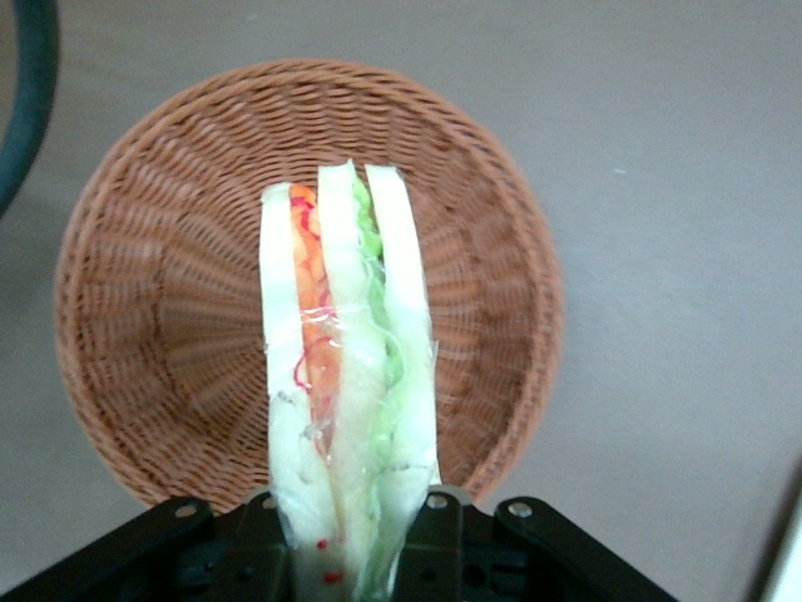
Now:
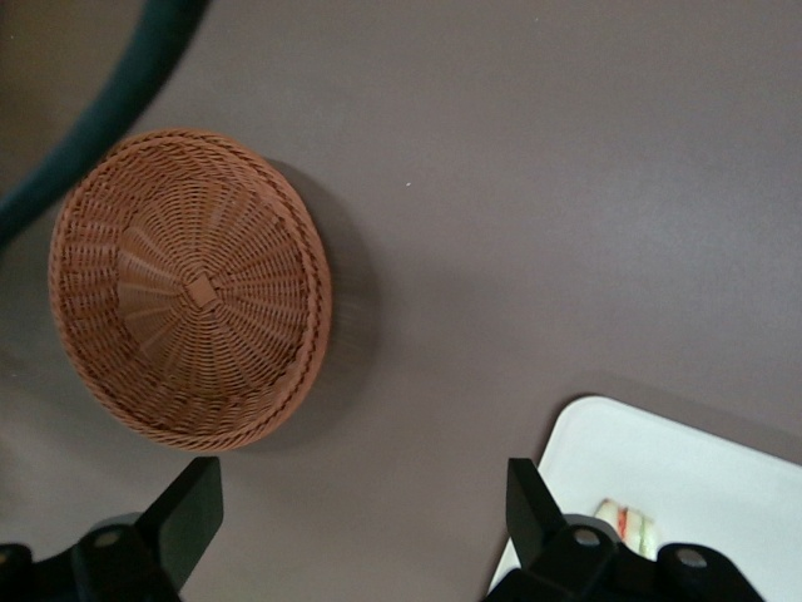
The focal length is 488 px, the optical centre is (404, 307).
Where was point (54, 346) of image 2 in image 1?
[21, 405]
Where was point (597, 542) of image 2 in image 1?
on the gripper
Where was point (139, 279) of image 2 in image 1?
[202, 295]
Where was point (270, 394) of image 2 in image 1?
hidden
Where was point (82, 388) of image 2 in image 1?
[69, 470]
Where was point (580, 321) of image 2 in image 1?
out of view
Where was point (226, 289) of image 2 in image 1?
hidden
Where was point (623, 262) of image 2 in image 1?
out of view
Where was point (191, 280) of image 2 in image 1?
hidden
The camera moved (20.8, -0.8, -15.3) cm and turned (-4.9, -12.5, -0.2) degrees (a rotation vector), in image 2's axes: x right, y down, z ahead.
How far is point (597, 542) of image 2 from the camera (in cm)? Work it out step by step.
Same point in image 1: it moves with the camera, so can't triangulate
Estimated depth ≈ 10.1 cm
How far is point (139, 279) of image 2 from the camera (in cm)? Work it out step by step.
Same point in image 1: (202, 295)
Lens distortion: small
With the camera's turn undone = (202, 295) rotated by (4.9, 12.5, 0.2) degrees = (317, 254)
Disparity in x = 317 - 139 = 178 px
Pixels from centre = 317 - 404 = -87 px
Depth = (focal length · move right - pixels from centre · move ahead) / disparity = (488 · 20.8 - (-87) · (-15.3)) / 178 = (10150.4 - 1331.1) / 178 = 8819.3 / 178 = 49.5 cm
